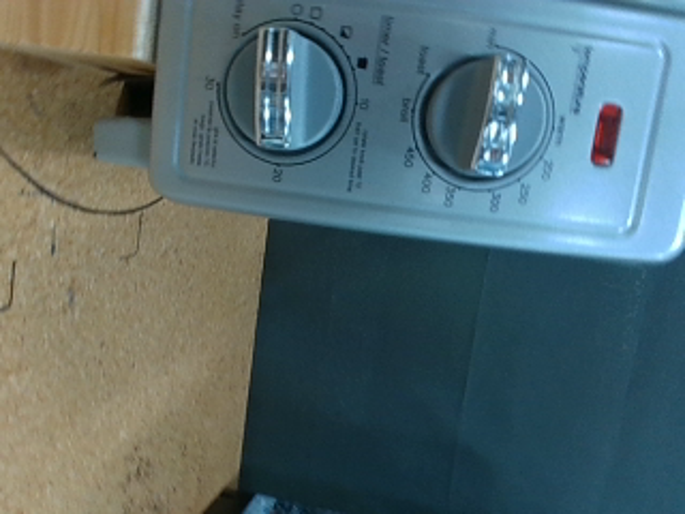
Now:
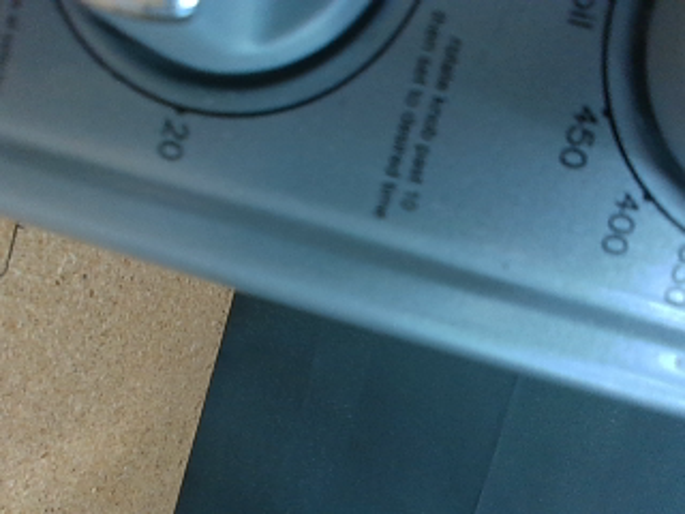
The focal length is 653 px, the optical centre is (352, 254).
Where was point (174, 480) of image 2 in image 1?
[241, 402]
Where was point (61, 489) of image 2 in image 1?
[175, 399]
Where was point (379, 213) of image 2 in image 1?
[349, 190]
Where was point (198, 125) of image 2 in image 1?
[285, 169]
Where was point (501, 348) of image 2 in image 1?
[395, 228]
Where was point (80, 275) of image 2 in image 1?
[173, 249]
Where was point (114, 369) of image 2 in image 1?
[197, 314]
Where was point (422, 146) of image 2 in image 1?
[359, 166]
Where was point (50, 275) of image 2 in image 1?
[158, 251]
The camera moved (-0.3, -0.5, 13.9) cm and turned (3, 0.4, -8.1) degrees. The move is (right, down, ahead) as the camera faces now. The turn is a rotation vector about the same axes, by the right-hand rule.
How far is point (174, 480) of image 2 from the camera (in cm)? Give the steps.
Match in image 1: (241, 402)
Lens distortion: small
Without the rotation = (241, 402) rotated by (-3, -0.4, 8.1) degrees = (212, 421)
Disparity in y = 421 - 480 = -59 px
Pixels from centre = 421 - 254 = 167 px
Depth = (focal length * move down - pixels from centre * move ahead) / disparity = (653 * (-0.5) - 167 * 13.9) / (-59) = (-326.5 - 2321.3) / (-59) = -2647.8 / (-59) = 44.9 cm
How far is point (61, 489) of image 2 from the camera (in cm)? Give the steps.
Match in image 1: (175, 399)
Lens distortion: small
Without the rotation = (175, 399) rotated by (-3, -0.4, 8.1) degrees = (147, 408)
Disparity in x = 147 - 61 = 86 px
Pixels from centre = 147 - 352 = -205 px
Depth = (focal length * move right - pixels from centre * move ahead) / disparity = (653 * (-0.3) - (-205) * 13.9) / 86 = (-195.9 - (-2849.5)) / 86 = 2653.6 / 86 = 30.9 cm
